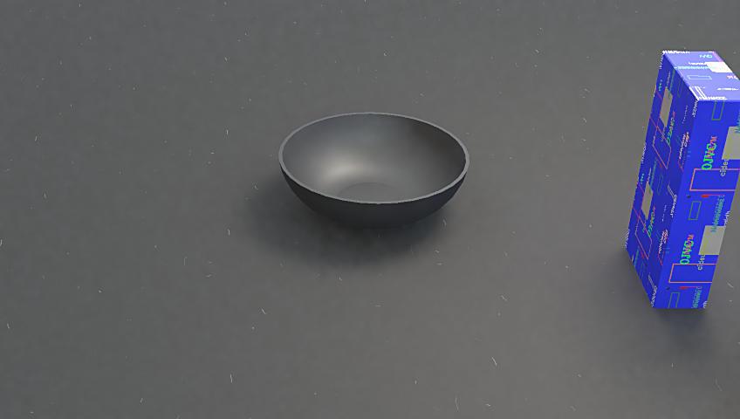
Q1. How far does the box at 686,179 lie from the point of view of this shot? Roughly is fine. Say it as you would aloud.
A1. Seven hundred seven millimetres

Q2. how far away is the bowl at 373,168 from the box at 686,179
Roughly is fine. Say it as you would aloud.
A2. Three hundred ten millimetres

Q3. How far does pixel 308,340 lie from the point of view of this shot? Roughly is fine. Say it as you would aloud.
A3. Seven hundred twenty-three millimetres

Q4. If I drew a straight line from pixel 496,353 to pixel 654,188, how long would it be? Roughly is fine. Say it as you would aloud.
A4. One hundred eighty-two millimetres

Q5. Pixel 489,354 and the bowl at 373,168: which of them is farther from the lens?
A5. The bowl at 373,168

